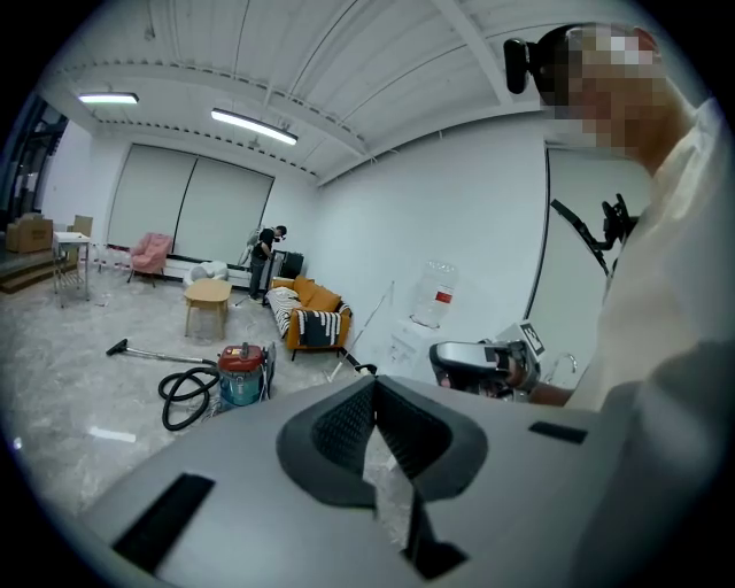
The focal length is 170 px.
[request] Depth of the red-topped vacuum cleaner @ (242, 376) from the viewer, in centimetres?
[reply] 85.5 centimetres
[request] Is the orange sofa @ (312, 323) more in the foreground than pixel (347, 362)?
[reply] yes
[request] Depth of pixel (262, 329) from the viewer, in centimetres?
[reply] 211.6 centimetres
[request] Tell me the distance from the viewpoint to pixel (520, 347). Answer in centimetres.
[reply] 18.1 centimetres
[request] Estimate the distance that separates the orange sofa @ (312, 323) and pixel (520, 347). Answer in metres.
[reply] 1.722 metres
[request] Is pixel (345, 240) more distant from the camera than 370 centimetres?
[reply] no
